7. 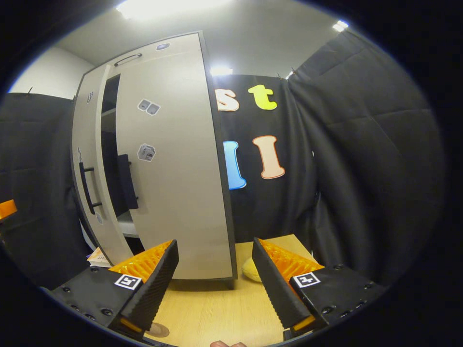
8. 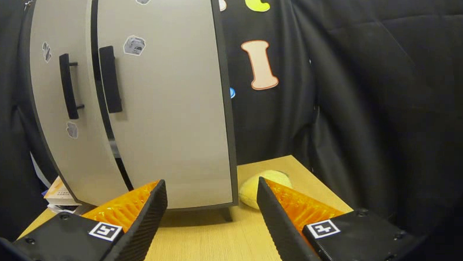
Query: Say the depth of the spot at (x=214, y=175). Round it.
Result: 0.45 m
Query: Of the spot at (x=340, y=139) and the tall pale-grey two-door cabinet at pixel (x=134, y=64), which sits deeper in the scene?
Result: the spot at (x=340, y=139)
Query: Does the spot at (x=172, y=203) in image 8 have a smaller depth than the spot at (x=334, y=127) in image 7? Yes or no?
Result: yes
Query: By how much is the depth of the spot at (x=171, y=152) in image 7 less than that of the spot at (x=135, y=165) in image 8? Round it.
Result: 0.06 m
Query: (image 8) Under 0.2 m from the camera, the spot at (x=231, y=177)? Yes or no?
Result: no
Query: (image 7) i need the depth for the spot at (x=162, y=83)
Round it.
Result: 0.29 m
